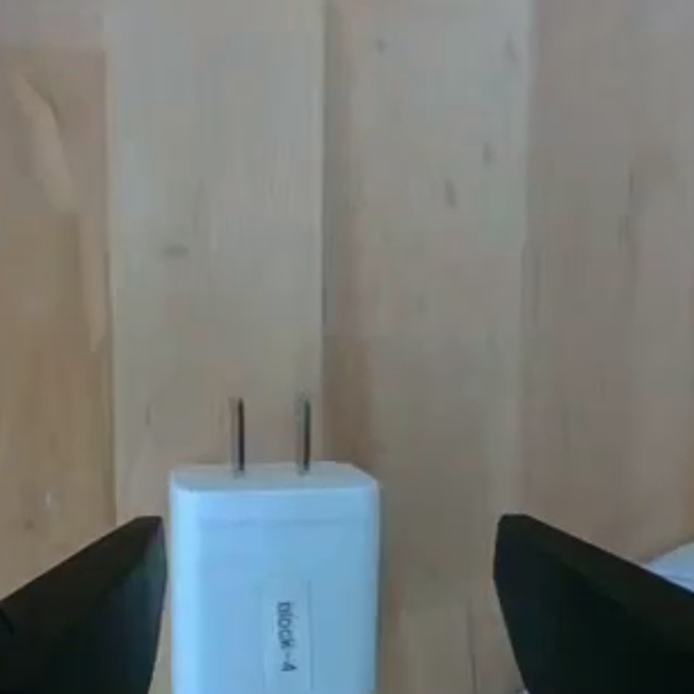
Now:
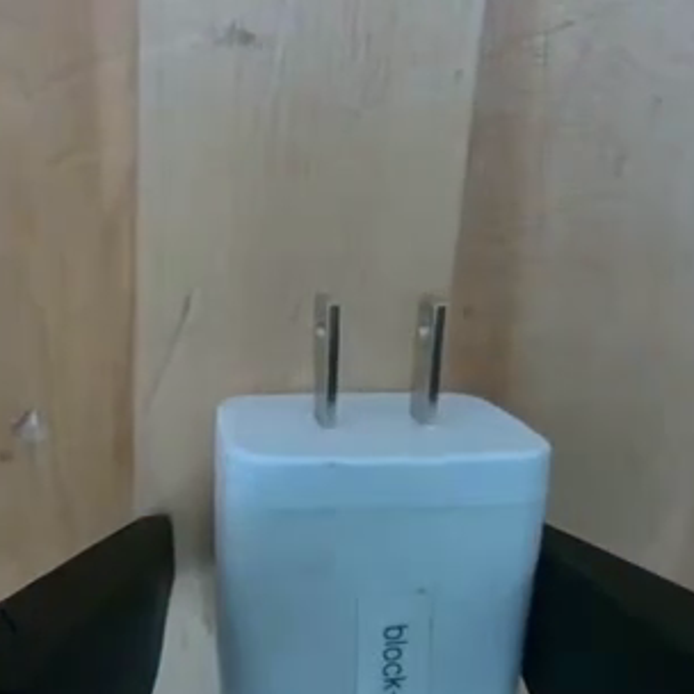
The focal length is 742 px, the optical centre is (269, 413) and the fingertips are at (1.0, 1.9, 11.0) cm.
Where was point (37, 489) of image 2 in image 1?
[52, 546]
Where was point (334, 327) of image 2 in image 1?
[240, 414]
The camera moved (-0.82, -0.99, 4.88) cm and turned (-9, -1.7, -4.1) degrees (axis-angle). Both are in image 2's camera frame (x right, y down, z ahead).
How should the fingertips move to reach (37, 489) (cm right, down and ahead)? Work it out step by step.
Same point in image 1: (52, 546)
Lens distortion: small
Without the rotation = (52, 546) rotated by (9, 1.7, 4.1) degrees = (74, 413)
Shift in y = 413 - 489 = -76 px
Pixels from centre = 413 - 413 = 0 px
Depth = (focal length * move down - pixels from centre * move ahead) / shift = (742 * (-0.99) - 0 * 4.88) / (-76) = (-734.58 - 0) / (-76) = -734.58 / (-76) = 9.7 cm
Right of the camera = (x - centre x) * depth / focal length = (37 - 269) * 9.7 / 742 = -3.0 cm
Down from the camera = (y - centre y) * depth / focal length = (489 - 413) * 9.7 / 742 = 1.0 cm
Offset = (right, down, depth) - fingertips = (-3.0, 1.0, 9.7) - (1.0, 1.9, 11.0) = (-4.0, -0.9, -1.3) cm
Between the fingers? maybe
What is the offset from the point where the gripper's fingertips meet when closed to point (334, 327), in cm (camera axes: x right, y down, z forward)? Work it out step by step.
Same point in image 1: (240, 414)
Lens distortion: small
Without the rotation = (240, 414) rotated by (9, 1.7, 4.1) degrees = (266, 295)
Shift in x = 266 - 334 = -68 px
Pixels from centre = 266 - 269 = -3 px
Depth = (focal length * move right - pixels from centre * move ahead) / shift = (742 * (-0.82) - (-3) * 4.88) / (-68) = (-608.44 - (-14.64)) / (-68) = -593.8 / (-68) = 8.7 cm
Right of the camera = (x - centre x) * depth / focal length = (334 - 269) * 8.7 / 742 = 0.8 cm
Down from the camera = (y - centre y) * depth / focal length = (327 - 413) * 8.7 / 742 = -1.0 cm
Offset = (right, down, depth) - fingertips = (0.8, -1.0, 8.7) - (1.0, 1.9, 11.0) = (-0.2, -2.9, -2.3) cm
Between the fingers? no
